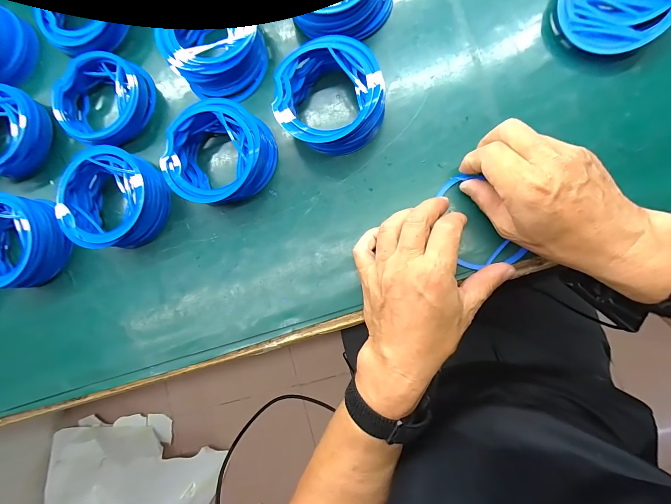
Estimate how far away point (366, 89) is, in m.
0.275
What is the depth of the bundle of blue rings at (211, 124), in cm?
30.7
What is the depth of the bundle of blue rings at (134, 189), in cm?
31.8
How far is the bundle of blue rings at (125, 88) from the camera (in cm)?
33.7
